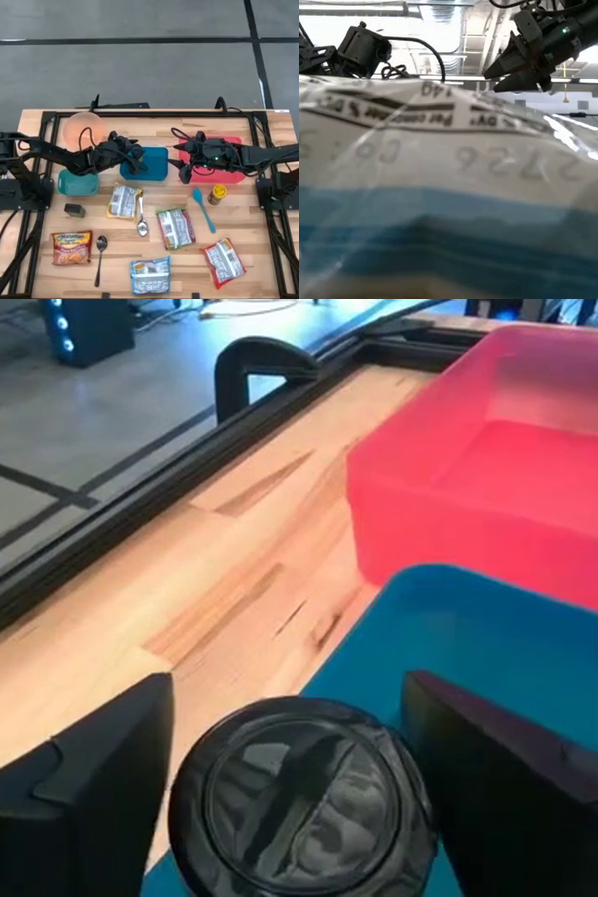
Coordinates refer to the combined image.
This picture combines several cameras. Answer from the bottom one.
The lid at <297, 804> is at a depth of 8.5 cm.
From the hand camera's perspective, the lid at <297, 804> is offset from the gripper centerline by 0.3 cm down.
